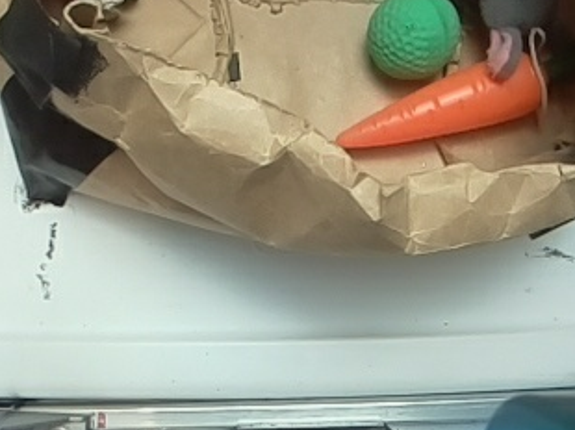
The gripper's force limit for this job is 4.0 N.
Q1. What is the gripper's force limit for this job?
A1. 4.0 N

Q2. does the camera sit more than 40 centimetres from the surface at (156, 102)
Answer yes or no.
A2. no

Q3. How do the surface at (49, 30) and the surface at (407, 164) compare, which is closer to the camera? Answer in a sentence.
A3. In the depth comparison of the surface at (49, 30) and the surface at (407, 164), the closer one is the surface at (49, 30).

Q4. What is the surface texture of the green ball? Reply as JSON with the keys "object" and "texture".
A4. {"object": "green ball", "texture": "dimpled"}

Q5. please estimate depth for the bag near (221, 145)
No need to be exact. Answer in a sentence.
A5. Seen from the camera, the bag near (221, 145) lies at a depth of 19 centimetres.

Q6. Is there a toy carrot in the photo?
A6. Yes, there is an orange toy carrot.

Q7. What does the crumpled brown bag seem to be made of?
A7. Brown paper

